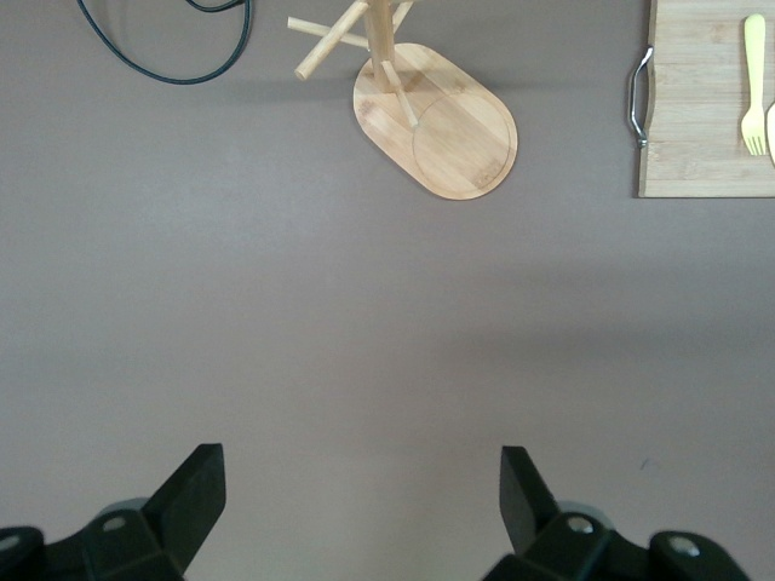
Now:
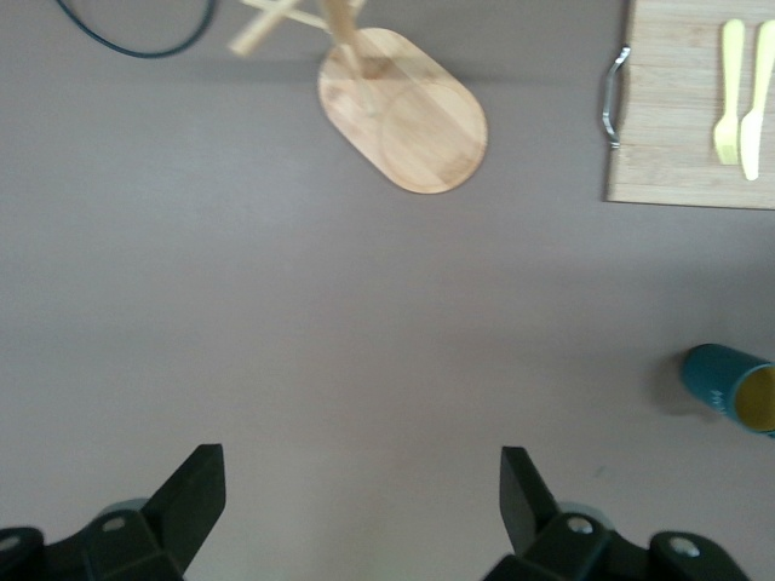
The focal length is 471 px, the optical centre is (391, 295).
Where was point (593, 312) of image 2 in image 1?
[630, 307]
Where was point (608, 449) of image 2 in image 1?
[651, 442]
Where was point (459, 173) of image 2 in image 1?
[492, 178]
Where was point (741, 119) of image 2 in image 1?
[767, 110]
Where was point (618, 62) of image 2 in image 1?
[642, 62]
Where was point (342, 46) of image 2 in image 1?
[381, 63]
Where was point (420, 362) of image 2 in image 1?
[462, 364]
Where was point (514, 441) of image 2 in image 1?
[557, 438]
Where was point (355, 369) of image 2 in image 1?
[398, 375]
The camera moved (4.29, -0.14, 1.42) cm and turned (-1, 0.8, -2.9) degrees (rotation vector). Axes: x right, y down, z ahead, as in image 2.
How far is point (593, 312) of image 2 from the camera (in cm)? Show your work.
In image 1: (630, 307)
Lens distortion: small
Corrected for the turn = (630, 307) rotated by (1, -0.8, 2.9) degrees = (621, 311)
Parallax in x = 621 - 593 = 28 px
Pixels from centre = 621 - 391 = 230 px
Depth = (focal length * move right - pixels from centre * move ahead) / parallax = (471 * 4.29 - 230 * 1.42) / 28 = (2020.59 - 326.6) / 28 = 1693.99 / 28 = 60.5 cm
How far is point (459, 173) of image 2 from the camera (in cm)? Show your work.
In image 1: (492, 178)
Lens distortion: small
Corrected for the turn = (492, 178) rotated by (1, -0.8, 2.9) degrees = (492, 175)
Parallax in x = 492 - 459 = 33 px
Pixels from centre = 492 - 391 = 101 px
Depth = (focal length * move right - pixels from centre * move ahead) / parallax = (471 * 4.29 - 101 * 1.42) / 33 = (2020.59 - 143.42) / 33 = 1877.17 / 33 = 56.9 cm
